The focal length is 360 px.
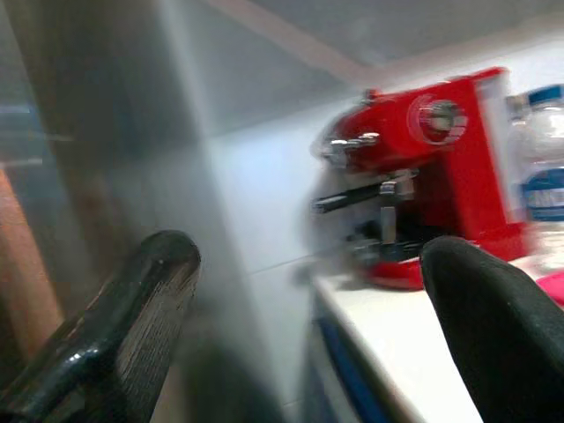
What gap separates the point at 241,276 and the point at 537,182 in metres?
0.512

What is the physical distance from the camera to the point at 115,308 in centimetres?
6.2

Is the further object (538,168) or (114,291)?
(538,168)

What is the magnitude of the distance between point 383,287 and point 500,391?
500mm

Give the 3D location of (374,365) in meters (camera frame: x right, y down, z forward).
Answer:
(0.089, 0.151, 0.354)

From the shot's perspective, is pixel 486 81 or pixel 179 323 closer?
pixel 179 323

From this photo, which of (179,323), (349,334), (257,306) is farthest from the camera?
(257,306)

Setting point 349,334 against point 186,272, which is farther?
point 349,334

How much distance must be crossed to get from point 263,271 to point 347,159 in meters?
0.287

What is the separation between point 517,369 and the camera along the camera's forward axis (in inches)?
2.51

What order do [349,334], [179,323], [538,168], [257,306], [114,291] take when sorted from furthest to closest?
1. [257,306]
2. [349,334]
3. [538,168]
4. [179,323]
5. [114,291]

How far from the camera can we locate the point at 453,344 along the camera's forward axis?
0.280ft

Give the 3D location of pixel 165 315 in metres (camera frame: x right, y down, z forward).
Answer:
(-0.025, 0.022, 0.076)

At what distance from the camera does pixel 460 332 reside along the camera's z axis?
82 millimetres

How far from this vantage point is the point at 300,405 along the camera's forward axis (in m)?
0.738

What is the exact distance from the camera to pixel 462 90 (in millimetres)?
486

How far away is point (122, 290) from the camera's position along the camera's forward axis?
66 millimetres

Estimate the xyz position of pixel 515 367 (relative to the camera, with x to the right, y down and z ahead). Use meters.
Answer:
(0.042, 0.028, 0.064)

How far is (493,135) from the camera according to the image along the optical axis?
0.506 metres

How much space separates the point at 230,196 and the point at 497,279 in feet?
2.079

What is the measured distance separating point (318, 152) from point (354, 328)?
375 millimetres

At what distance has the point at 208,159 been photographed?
0.679 metres

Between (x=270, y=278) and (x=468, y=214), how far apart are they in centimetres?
37.3
